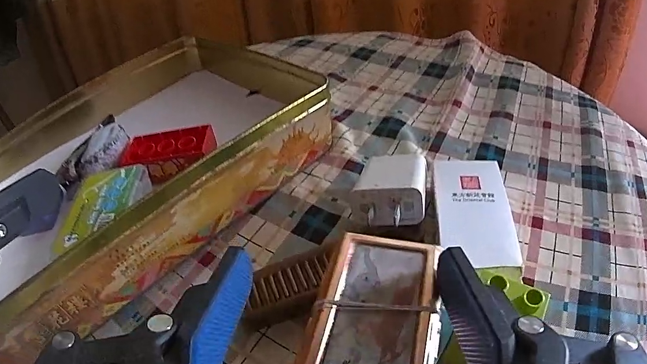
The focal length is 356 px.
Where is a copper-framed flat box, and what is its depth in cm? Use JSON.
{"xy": [374, 329], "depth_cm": 10.3}
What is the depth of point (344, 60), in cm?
36.0
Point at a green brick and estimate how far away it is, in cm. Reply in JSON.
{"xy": [518, 292], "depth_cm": 11.6}
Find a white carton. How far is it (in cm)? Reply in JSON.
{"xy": [477, 219], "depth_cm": 16.3}
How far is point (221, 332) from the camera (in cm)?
8.2
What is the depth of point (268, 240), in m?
0.194
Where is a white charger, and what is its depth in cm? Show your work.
Location: (391, 199)
Endpoints: (352, 188), (425, 188)
Size in the image = 425 - 352 = 73 px
Physical size ≈ 3.6 cm
Distance from the camera = focal length * physical size / size in the image = 356 * 3.6 / 73 = 17.6 cm
